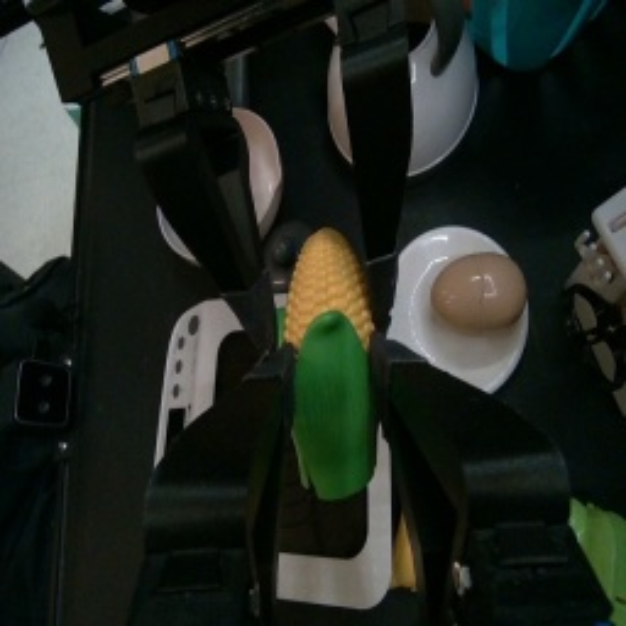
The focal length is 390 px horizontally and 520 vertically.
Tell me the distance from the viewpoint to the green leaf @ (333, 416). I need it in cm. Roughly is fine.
14 centimeters.
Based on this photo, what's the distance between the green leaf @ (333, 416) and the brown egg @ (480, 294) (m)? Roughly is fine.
0.14 meters.
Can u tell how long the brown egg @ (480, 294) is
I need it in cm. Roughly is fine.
6 centimeters.
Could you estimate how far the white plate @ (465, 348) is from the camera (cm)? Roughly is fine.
25 centimeters.
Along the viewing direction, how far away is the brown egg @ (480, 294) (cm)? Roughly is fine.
23 centimeters.
